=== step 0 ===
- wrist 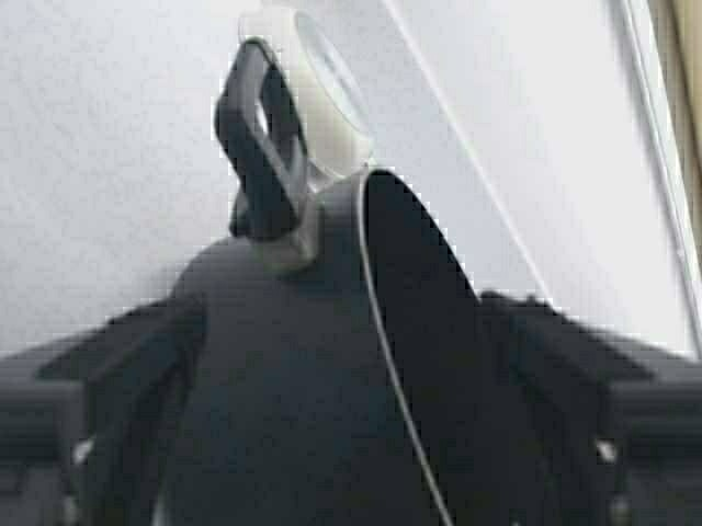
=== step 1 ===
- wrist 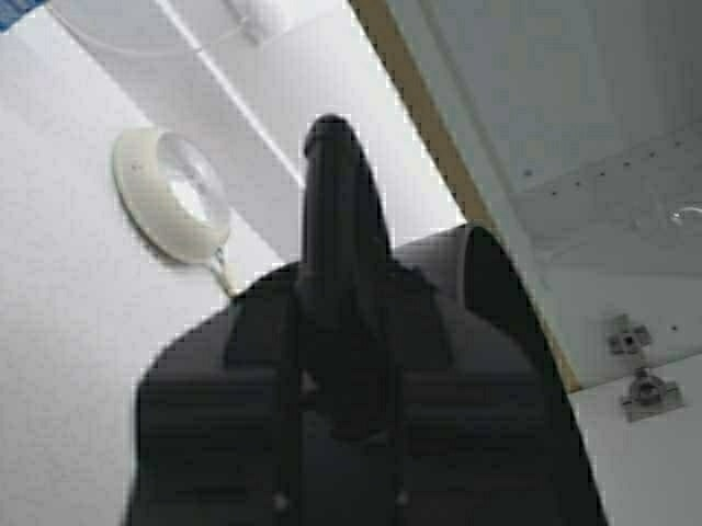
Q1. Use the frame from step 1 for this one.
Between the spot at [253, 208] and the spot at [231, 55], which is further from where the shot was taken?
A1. the spot at [253, 208]

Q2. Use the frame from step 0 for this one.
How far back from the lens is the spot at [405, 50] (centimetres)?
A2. around 63.9 centimeters

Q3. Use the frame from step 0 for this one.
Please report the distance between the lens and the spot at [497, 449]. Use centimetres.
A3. around 42.8 centimeters

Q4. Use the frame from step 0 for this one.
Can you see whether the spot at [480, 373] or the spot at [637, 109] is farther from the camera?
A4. the spot at [637, 109]

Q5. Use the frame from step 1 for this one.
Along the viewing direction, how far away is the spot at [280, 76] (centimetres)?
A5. around 75.6 centimeters

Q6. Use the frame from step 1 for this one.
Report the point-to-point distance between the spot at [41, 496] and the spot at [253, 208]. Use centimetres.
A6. around 47.1 centimeters

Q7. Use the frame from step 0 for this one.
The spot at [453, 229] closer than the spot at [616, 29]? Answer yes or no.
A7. no

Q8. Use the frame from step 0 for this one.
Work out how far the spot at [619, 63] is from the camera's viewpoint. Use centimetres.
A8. around 70.4 centimeters

